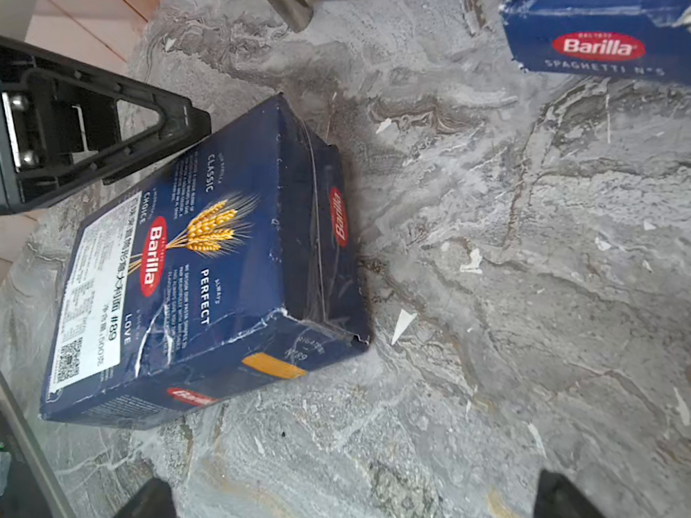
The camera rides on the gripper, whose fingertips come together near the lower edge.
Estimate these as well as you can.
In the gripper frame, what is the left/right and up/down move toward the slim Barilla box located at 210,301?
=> Left 7.3 cm, then down 4.2 cm
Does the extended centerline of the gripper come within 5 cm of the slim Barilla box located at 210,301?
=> No
